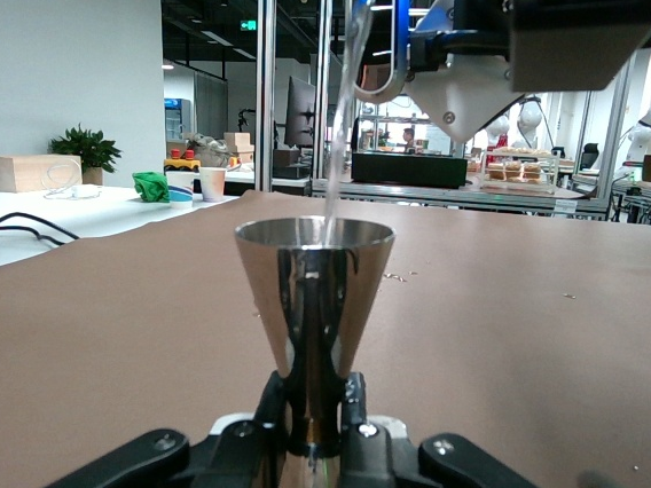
For this image, determine the depth of point 104,316. A rough figure will do.
Roughly 41 cm from the viewpoint.
What depth would a depth sensor at the camera report for point 580,457? A rough figure will do.
It's roughly 25 cm from the lens.
Point 626,331: how much farther than point 390,70? A rough figure will do.
That's about 19 cm.
What's the distance from my viewpoint to point 492,382? A rough figure will do.
Around 32 cm.
Which is the more faraway one, point 348,54 or point 178,181?
Point 178,181 is further.
Roughly how far is point 390,70 from point 348,54 in the actual scene? A rough figure will do.
That's roughly 9 cm.
